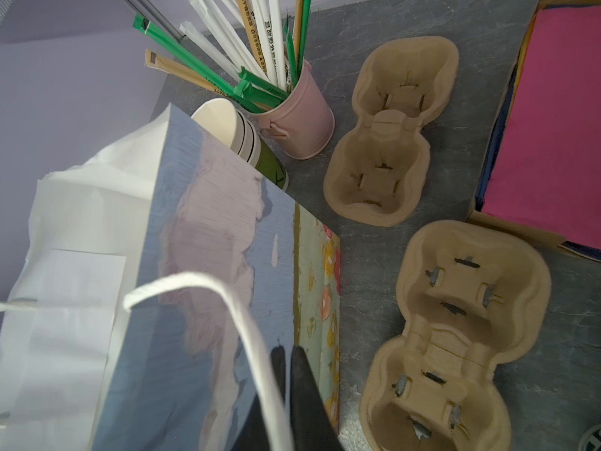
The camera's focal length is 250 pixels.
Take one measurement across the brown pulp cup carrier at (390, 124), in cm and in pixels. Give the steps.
True span ≈ 21.3 cm
Edges: (361, 222), (417, 37)
Apparent span = √((417 - 361)² + (222 - 37)²) = 193 px
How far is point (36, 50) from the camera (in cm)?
52.2
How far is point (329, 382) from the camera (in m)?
0.265
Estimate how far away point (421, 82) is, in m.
0.313
